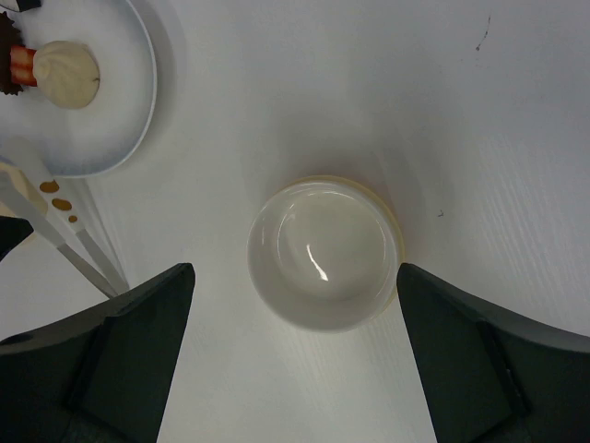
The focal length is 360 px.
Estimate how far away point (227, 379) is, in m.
0.353
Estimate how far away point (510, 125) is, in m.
0.255
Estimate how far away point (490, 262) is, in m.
0.271
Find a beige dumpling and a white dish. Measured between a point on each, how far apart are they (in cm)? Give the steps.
Beige dumpling: at (66, 74), depth ≈ 32.5 cm
White dish: at (326, 246), depth ≈ 30.1 cm
Offset across the image ≈ 28.1 cm
Depth offset = 32.5 - 30.1 = 2.4 cm
Total distance = sqrt(offset across the image^2 + depth offset^2) = sqrt(28.1^2 + 2.4^2) = 28.2 cm
